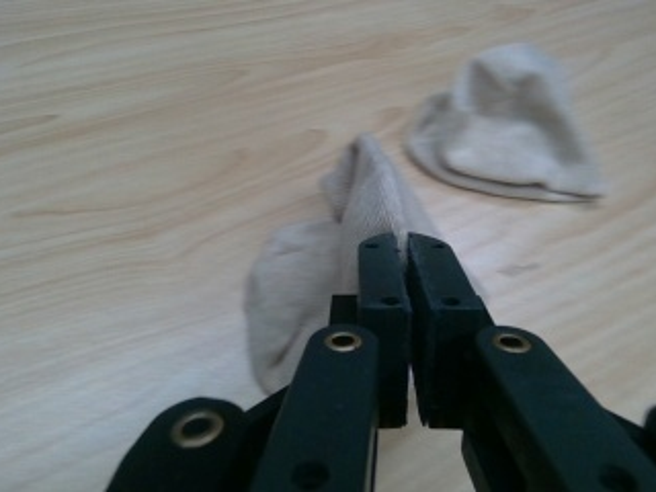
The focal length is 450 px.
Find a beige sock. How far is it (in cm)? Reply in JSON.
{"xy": [497, 142], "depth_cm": 22.1}
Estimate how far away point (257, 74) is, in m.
0.254
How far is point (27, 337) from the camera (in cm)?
15.5
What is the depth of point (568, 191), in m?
0.224
